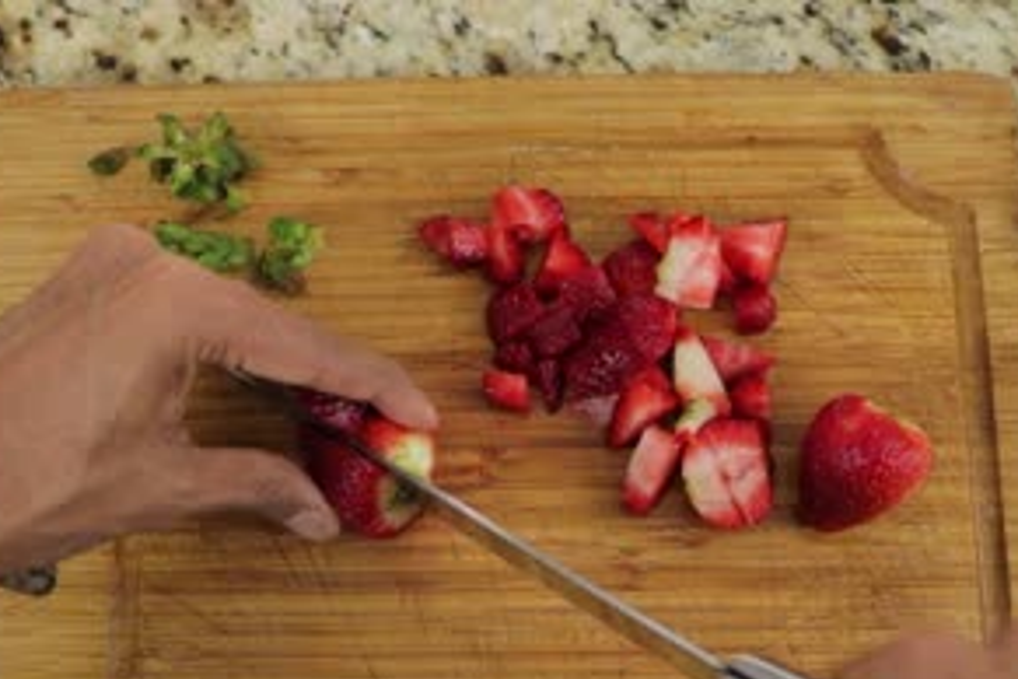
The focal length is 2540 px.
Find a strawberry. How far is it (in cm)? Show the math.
Location: (858, 463)
Endpoints: (799, 509), (911, 425)
Size in pixels = √((911 − 799)² + (509 − 425)²) = 140 px
True size ≈ 4.7 cm
Distance = focal length × true size ÷ size in pixels = 2540 × 4.7 ÷ 140 = 85.3 cm
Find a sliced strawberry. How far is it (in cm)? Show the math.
Location: (729, 474)
Endpoints: (722, 421), (732, 526)
Size in pixels = √((732 − 722)² + (526 − 421)²) = 105 px
True size ≈ 3.6 cm
Distance = focal length × true size ÷ size in pixels = 2540 × 3.6 ÷ 105 = 87.1 cm
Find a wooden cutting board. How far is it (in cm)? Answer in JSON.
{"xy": [439, 621], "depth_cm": 86.8}
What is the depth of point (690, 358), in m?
0.878
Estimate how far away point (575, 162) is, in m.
0.911
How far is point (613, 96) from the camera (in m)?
0.916
